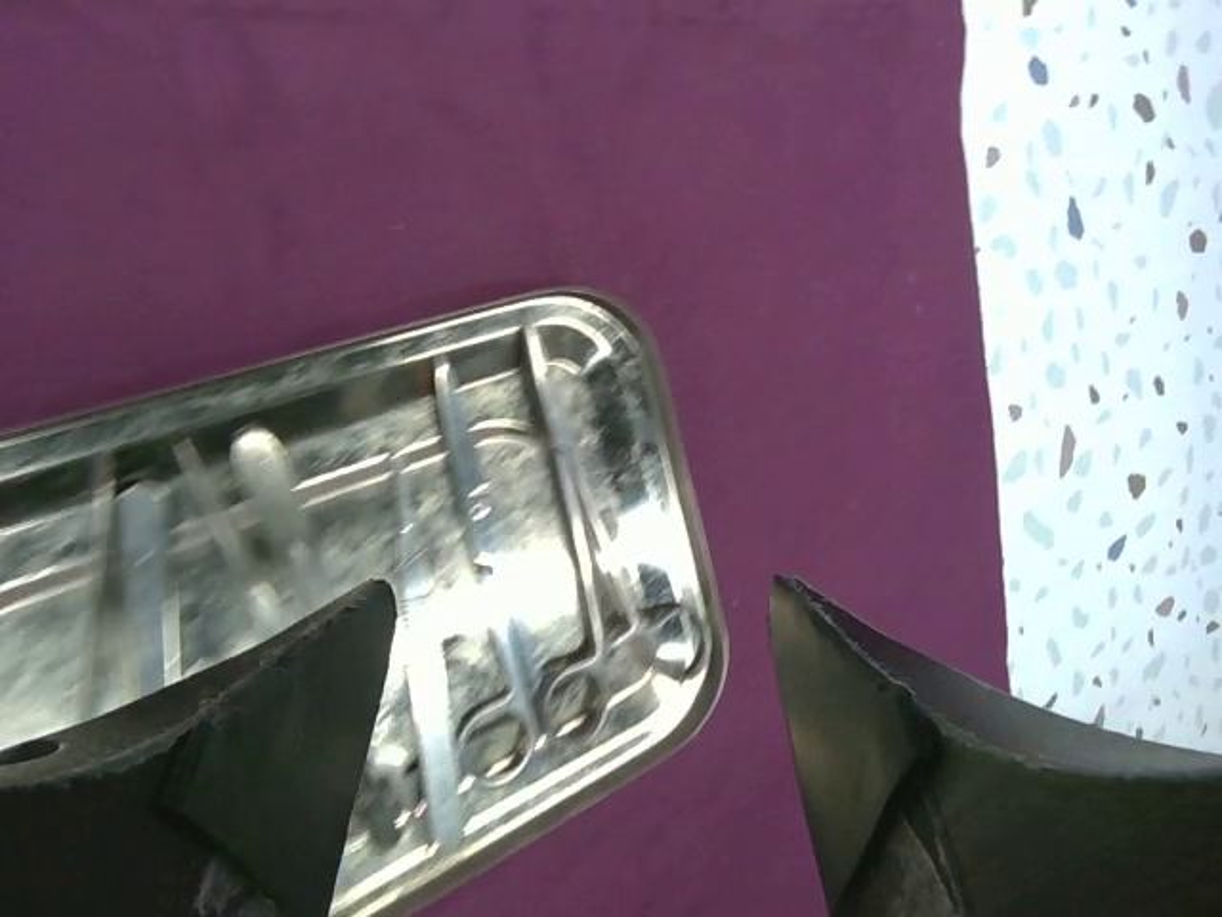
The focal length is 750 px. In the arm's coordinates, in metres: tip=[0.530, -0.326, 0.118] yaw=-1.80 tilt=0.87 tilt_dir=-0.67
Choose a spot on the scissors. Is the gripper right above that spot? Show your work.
Scissors: at (510, 711)
Where the gripper would land: (459, 522)
Gap right in the picture ≈ 0.016 m
Gap up in the picture ≈ -0.062 m
Picture right, in the arm's axes = (cos(yaw), sin(yaw)) = (cos(-1.80), sin(-1.80)) = (-0.227, -0.974)
Picture up, in the arm's axes = (-sin(yaw), cos(yaw)) = (0.974, -0.227)
Move = gap right × picture right + gap up × picture up = 0.016 × (-0.227, -0.974) + (-0.062) × (0.974, -0.227) = (-0.064, -0.002) m
Goal = tip + move = (0.530, -0.326) + (-0.064, -0.002) = (0.466, -0.328) m
Length of the move = √((-0.064)² + (-0.002)²) = 0.064 m
Lined up (within 0.02 m)? 0.064 ≥ 0.02, so no
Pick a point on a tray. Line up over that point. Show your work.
Tray: at (482, 459)
Where the gripper would land: (459, 522)
Gap right in the picture ≈ 0.007 m
Gap up in the picture ≈ 0.019 m
Picture right, in the arm's axes = (cos(yaw), sin(yaw)) = (cos(-1.80), sin(-1.80)) = (-0.227, -0.974)
Picture up, in the arm's axes = (-sin(yaw), cos(yaw)) = (0.974, -0.227)
Move = gap right × picture right + gap up × picture up = 0.007 × (-0.227, -0.974) + 0.019 × (0.974, -0.227) = (0.017, -0.011) m
Goal = tip + move = (0.530, -0.326) + (0.017, -0.011) = (0.547, -0.337) m
Length of the move = √(0.017² + (-0.011)²) = 0.02025 m
Lined up already (within 0.02 m)? 0.02025 ≥ 0.02, so no
